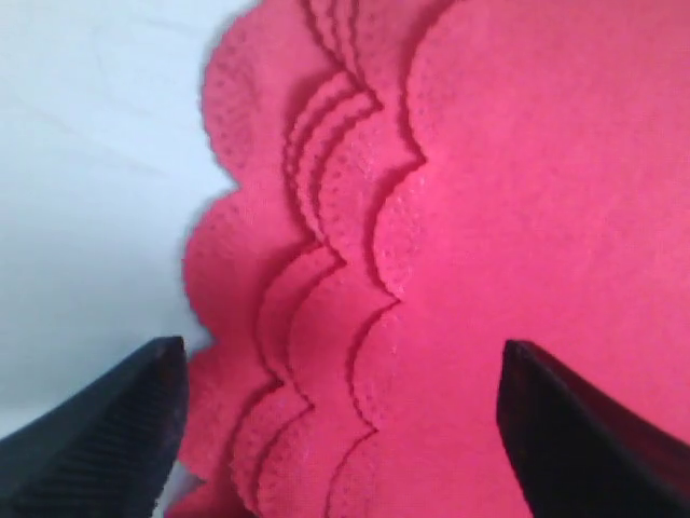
> Can you estimate how far the spot at pixel [37, 373] is from the spot at pixel [399, 111], in centimetres? A rough figure will do.
10 centimetres
> What is the direct line distance between the spot at pixel [680, 432] and the spot at pixel [638, 368], in centimetres? A rough figure will do.
3 centimetres
> Need to know how much deeper the spot at pixel [638, 368] is than the spot at pixel [376, 166]. Measure in centimetres. A rough figure will do.
4 centimetres
> Tell me the distance from the viewpoint to the spot at pixel [399, 111]. Measure in centimetres. A rough figure will do.
12 centimetres
> Which object lies further away from the lens, the spot at pixel [680, 432] or the spot at pixel [678, 91]?
the spot at pixel [680, 432]
> Given 20 centimetres, is the spot at pixel [37, 373] nearer the camera than that?
yes
> What's the z-distance of the spot at pixel [226, 161] from the camera, in centimetres? A rough figure will do.
11 centimetres
